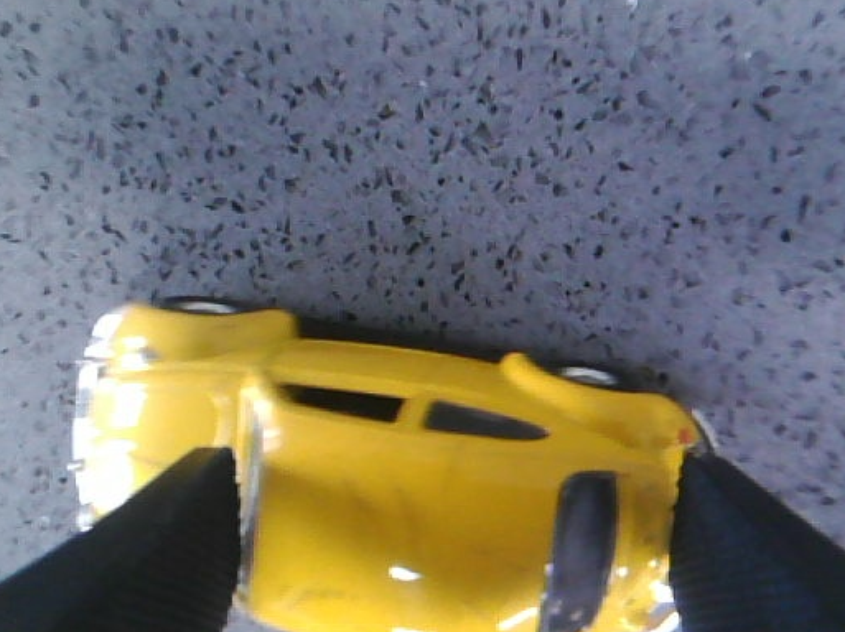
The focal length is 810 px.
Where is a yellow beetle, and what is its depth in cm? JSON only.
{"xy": [443, 506], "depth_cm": 11.1}
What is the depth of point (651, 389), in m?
0.15
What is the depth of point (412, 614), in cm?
10.9
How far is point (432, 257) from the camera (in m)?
0.15
